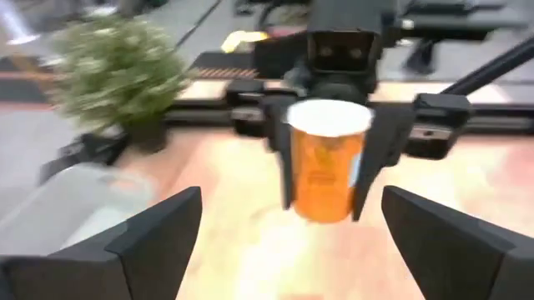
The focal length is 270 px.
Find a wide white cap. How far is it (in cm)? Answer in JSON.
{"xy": [321, 117], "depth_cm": 14.1}
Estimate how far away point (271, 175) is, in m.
0.419
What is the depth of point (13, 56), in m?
3.074
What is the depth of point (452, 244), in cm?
7.1
